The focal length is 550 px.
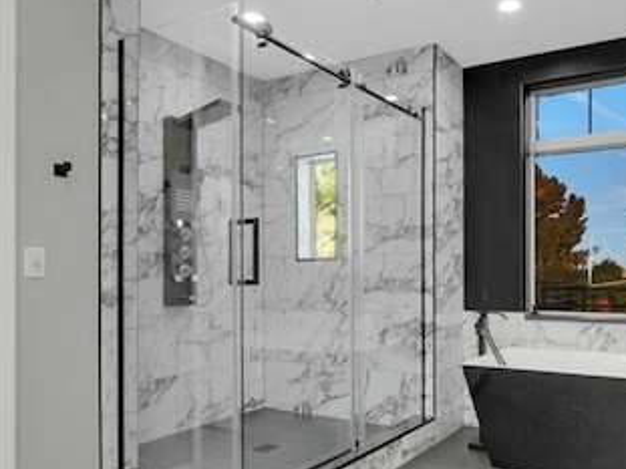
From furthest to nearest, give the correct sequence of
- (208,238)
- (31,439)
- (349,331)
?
(349,331) → (208,238) → (31,439)

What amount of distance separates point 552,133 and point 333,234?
5.80ft

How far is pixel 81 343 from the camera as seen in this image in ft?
8.56

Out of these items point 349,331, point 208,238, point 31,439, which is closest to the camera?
point 31,439

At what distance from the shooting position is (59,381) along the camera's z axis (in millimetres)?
2519

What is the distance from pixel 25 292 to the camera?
243 cm

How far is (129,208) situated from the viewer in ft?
9.34

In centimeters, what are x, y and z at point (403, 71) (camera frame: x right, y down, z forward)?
(67, -115, 395)

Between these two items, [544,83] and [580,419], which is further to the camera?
[544,83]

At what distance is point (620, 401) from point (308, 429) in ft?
6.10

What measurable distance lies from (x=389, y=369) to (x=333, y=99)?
181 centimetres

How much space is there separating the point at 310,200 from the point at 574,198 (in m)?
1.97

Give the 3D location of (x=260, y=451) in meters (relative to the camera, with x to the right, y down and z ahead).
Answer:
(-0.27, 1.19, 2.98)

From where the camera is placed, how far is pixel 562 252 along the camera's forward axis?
387cm

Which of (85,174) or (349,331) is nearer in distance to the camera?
(85,174)

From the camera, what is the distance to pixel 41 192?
251 cm

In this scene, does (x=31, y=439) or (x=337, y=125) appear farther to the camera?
(x=337, y=125)

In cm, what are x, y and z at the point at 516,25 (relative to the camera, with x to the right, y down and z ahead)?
(128, -130, 335)

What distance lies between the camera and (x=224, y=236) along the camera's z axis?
2907mm

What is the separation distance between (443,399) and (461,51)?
2460 millimetres

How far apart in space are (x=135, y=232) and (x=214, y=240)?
37 cm

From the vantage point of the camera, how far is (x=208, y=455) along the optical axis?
266 cm

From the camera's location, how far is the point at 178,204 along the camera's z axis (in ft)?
10.1
